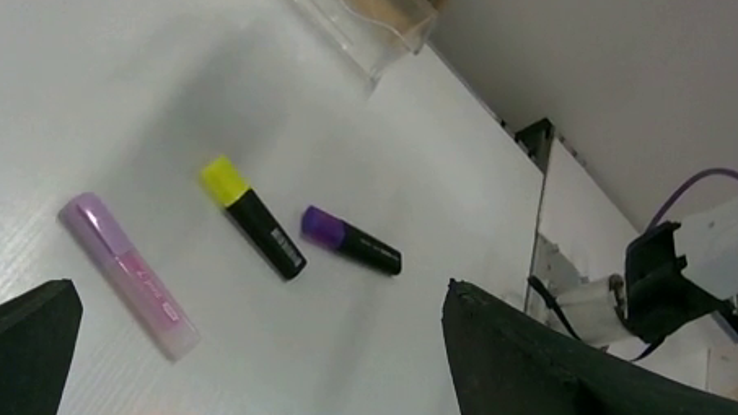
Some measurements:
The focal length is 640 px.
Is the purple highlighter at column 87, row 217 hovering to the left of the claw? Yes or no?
yes
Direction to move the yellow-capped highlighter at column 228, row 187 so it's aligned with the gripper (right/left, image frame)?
right
